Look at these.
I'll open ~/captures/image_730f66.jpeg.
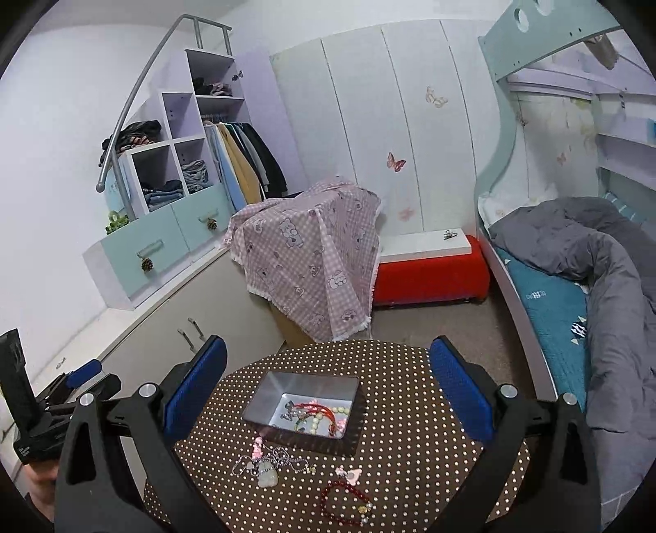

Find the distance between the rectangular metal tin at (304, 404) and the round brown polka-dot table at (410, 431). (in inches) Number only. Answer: 6.5
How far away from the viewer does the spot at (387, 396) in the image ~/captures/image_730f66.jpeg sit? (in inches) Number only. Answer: 13.1
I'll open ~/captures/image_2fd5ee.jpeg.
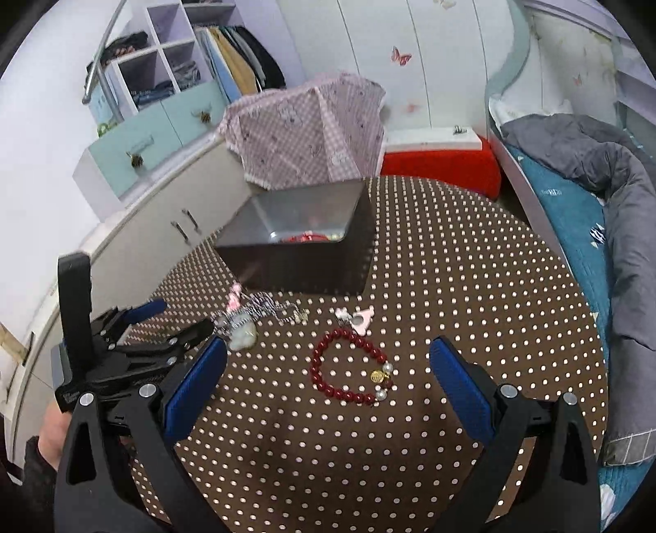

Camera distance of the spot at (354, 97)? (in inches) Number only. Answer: 40.2
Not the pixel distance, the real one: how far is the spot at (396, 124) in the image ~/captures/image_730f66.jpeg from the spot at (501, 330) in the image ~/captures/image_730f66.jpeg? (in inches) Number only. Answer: 53.4
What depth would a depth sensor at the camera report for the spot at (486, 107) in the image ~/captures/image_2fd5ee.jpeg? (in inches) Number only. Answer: 42.6
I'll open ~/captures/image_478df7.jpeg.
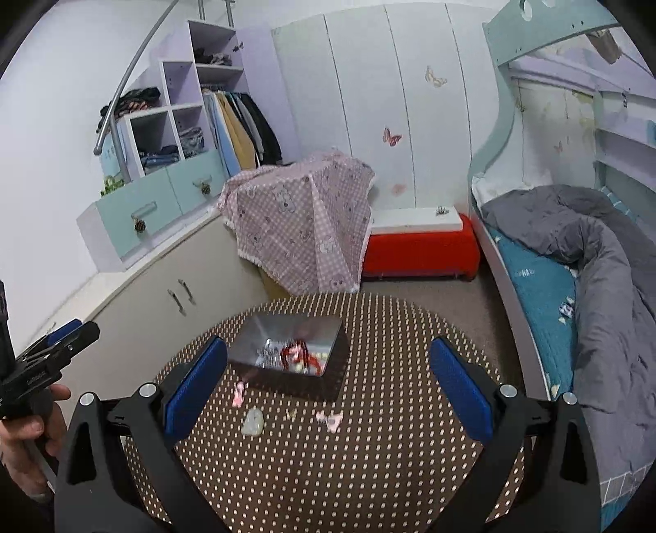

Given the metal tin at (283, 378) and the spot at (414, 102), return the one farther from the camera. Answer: spot at (414, 102)
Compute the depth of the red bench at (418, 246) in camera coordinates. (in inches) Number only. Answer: 55.0
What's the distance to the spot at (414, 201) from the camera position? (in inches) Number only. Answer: 63.3
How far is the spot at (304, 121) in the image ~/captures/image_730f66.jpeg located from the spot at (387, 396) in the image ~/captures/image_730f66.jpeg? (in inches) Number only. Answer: 64.4
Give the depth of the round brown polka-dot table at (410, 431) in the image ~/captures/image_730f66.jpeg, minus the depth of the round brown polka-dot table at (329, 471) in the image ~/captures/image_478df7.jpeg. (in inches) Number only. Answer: 2.5
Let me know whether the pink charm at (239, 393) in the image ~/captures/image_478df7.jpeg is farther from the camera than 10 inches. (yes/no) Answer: yes
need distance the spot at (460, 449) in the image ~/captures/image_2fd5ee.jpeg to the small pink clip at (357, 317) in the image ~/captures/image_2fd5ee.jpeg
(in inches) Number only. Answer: 5.3
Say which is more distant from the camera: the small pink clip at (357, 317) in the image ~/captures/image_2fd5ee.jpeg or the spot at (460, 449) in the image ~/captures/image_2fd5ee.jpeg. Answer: small pink clip at (357, 317) in the image ~/captures/image_2fd5ee.jpeg
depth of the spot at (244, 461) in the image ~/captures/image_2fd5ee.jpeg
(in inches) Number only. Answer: 5.7
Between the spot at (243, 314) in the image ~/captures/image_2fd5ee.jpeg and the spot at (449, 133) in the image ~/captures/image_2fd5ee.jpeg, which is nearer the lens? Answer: spot at (243, 314) in the image ~/captures/image_2fd5ee.jpeg
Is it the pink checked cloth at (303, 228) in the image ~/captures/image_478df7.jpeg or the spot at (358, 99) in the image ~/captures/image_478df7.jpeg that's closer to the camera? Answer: pink checked cloth at (303, 228) in the image ~/captures/image_478df7.jpeg
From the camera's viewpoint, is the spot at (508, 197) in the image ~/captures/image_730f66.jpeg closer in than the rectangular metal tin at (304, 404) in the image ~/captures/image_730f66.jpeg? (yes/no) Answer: no
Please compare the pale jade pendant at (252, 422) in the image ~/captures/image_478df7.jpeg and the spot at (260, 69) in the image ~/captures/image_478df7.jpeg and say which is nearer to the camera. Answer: pale jade pendant at (252, 422) in the image ~/captures/image_478df7.jpeg
